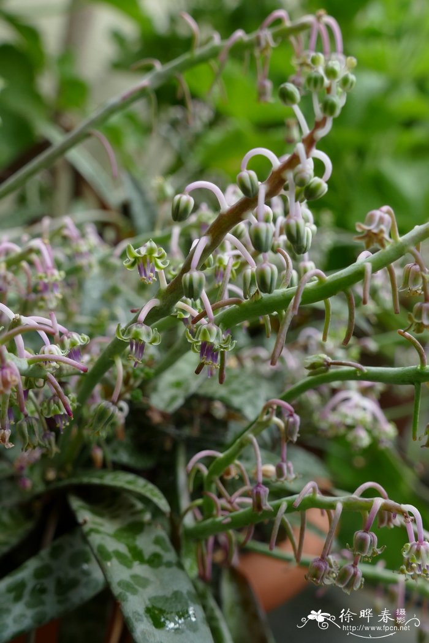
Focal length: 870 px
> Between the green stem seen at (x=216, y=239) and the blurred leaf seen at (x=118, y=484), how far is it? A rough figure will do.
about 4 cm
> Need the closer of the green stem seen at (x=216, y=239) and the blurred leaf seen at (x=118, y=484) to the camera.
the green stem
